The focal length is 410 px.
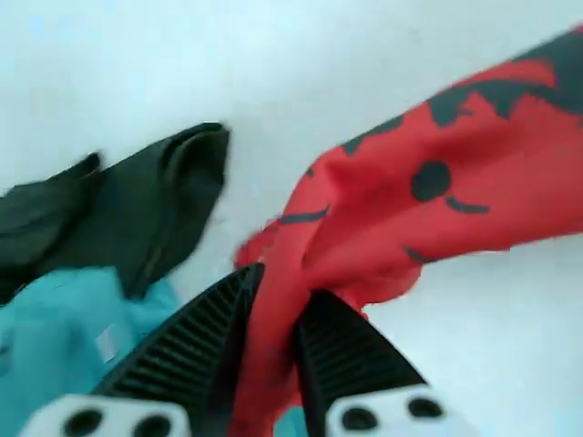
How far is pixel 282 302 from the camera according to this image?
115 millimetres

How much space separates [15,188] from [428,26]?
265mm

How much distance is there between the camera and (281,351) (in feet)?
0.387

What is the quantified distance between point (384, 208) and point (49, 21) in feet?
0.864

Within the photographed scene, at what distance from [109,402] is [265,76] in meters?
0.205

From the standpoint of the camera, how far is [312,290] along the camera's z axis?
4.71 inches

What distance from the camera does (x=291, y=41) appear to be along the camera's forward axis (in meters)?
0.237

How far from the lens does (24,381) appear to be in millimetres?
182

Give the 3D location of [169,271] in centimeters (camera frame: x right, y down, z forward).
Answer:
(-7.7, 3.3, 26.0)

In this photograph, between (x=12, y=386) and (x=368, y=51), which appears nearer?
(x=12, y=386)

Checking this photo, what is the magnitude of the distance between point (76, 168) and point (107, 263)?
6.0cm

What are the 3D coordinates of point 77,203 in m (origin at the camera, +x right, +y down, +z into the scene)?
(-0.127, -0.010, 0.245)

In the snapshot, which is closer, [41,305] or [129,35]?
[41,305]

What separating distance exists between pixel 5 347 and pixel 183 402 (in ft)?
0.491

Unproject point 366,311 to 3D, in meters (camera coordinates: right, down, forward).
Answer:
(0.045, 0.056, 0.248)

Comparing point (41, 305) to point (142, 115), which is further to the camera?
point (142, 115)

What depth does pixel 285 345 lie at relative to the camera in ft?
0.384

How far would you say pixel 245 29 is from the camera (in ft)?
0.790

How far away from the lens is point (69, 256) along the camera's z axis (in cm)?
24.7

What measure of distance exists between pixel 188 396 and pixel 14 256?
8.01 inches

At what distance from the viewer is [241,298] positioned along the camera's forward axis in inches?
4.63
